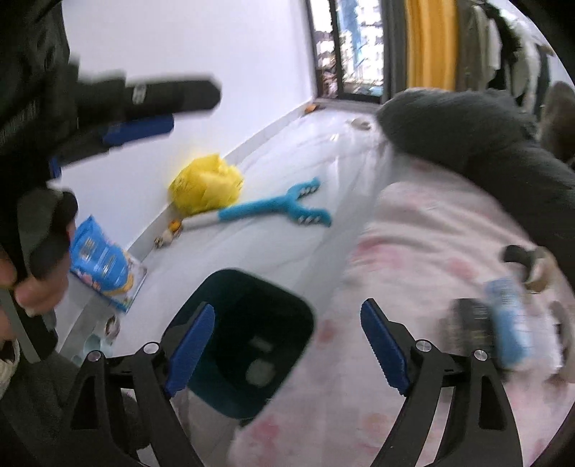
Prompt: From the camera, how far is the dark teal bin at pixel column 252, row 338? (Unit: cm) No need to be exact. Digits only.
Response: 54

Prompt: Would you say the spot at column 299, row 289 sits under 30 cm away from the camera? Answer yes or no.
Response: no

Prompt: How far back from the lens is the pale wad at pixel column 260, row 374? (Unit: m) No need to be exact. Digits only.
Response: 0.47

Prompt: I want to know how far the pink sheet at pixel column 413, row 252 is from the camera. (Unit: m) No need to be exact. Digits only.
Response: 0.18

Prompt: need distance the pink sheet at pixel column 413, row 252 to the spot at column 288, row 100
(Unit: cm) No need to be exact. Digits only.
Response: 178

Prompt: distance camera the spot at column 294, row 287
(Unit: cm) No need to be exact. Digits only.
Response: 67

